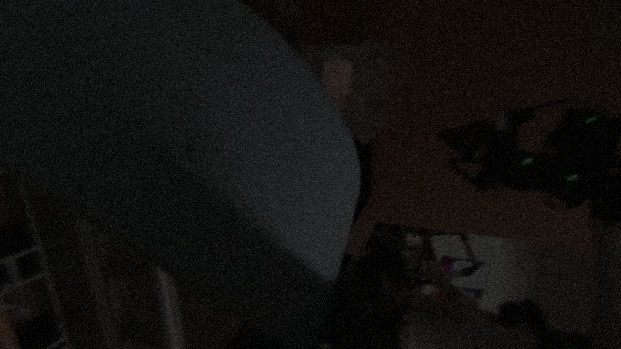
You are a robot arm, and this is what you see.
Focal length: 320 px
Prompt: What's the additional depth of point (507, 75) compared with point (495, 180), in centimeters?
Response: approximately 29.6 cm

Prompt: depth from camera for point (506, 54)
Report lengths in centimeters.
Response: approximately 79.5 cm

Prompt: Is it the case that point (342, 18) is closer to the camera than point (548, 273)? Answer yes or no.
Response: yes

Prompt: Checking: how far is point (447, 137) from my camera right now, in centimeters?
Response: approximately 52.6 cm

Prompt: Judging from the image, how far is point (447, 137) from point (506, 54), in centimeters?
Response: approximately 45.3 cm

